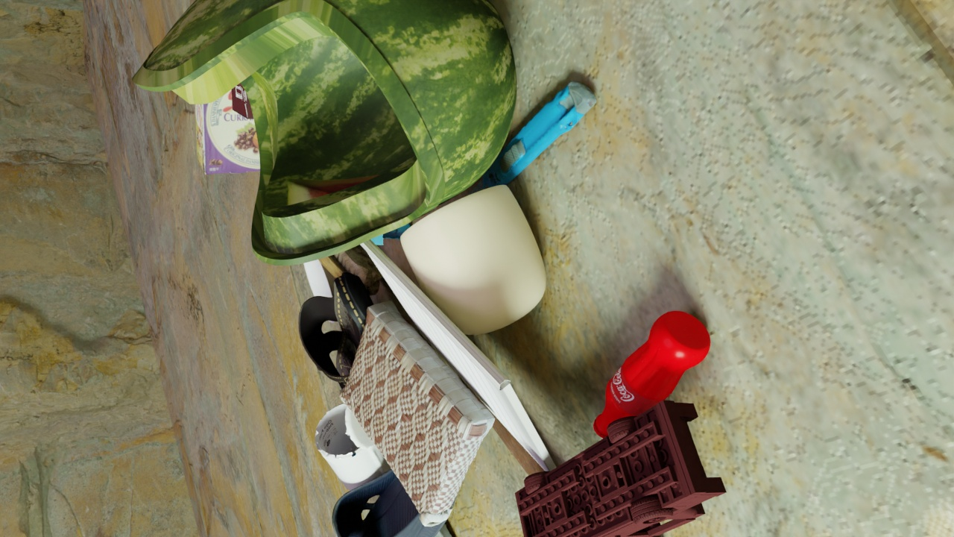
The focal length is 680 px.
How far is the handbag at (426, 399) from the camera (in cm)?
63.9
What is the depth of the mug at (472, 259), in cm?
55.2
